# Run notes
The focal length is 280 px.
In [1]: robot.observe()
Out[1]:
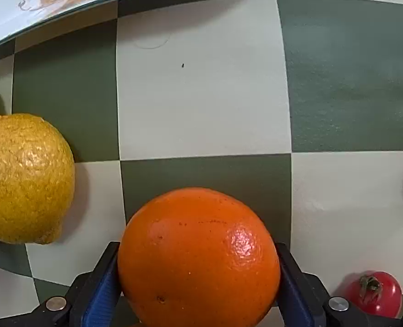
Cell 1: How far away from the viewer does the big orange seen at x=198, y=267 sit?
7.8 centimetres
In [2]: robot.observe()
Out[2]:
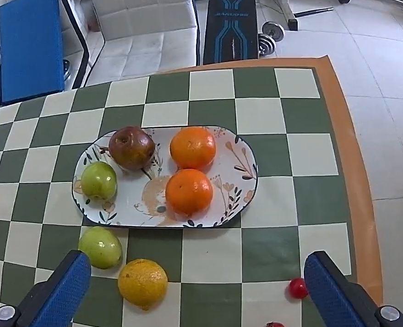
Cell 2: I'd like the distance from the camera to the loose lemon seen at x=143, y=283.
29.6 centimetres
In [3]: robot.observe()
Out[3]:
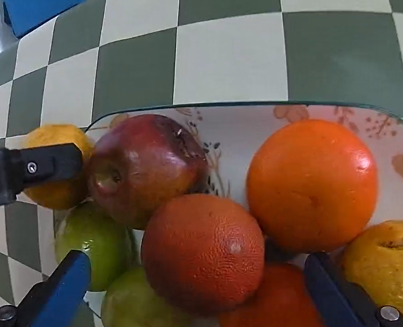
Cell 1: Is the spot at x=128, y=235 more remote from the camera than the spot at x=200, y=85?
no
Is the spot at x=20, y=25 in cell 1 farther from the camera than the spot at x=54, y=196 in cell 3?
no
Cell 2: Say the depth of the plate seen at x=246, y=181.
38.4 centimetres
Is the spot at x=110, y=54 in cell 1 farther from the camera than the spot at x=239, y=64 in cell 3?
no
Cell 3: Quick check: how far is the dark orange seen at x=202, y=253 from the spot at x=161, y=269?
1.8 centimetres
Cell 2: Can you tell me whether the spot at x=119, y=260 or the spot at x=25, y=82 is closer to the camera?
the spot at x=119, y=260
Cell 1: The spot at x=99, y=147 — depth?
13.4 centimetres
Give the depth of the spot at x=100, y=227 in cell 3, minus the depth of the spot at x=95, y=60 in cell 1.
3.0 centimetres
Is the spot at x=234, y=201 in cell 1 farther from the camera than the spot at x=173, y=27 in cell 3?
no
